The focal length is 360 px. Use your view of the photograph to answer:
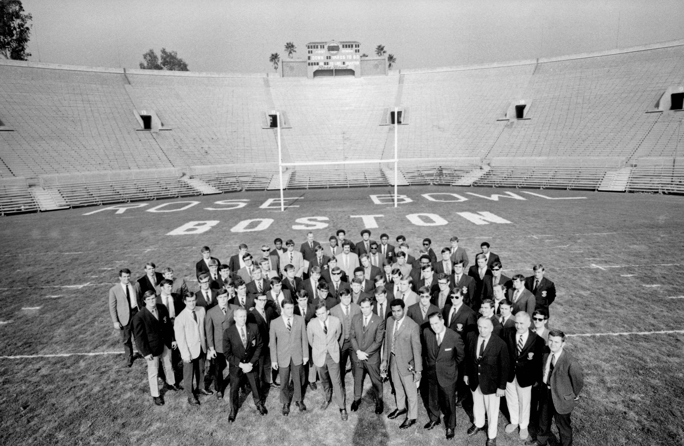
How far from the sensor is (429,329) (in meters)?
5.14

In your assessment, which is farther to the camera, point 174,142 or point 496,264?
point 174,142

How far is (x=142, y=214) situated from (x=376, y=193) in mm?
16975

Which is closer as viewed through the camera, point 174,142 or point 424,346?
point 424,346

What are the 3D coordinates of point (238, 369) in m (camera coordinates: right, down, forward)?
(-1.59, 2.24, 5.57)

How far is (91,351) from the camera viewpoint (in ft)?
24.6

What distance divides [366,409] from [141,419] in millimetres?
3460

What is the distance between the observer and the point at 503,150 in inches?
1457

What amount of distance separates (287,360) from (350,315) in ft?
3.93

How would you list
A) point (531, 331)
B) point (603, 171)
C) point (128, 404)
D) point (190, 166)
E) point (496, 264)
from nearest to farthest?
point (531, 331), point (128, 404), point (496, 264), point (603, 171), point (190, 166)

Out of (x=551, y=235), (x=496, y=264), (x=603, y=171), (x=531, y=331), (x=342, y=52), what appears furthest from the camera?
(x=342, y=52)

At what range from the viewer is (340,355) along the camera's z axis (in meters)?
5.96

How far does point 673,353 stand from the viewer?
6777 mm

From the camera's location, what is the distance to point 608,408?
543 centimetres

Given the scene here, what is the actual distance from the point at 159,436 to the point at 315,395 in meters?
2.37

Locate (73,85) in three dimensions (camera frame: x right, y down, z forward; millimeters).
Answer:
(-29745, -15194, 40312)

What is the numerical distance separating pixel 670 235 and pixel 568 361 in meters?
14.4

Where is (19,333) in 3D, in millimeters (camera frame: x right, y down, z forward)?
(-7349, 2522, 8305)

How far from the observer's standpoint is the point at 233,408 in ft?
18.0

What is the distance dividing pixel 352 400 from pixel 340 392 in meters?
0.52

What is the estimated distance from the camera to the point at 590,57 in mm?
42844

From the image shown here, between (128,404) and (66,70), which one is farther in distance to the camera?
(66,70)

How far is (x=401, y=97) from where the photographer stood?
47.0 meters
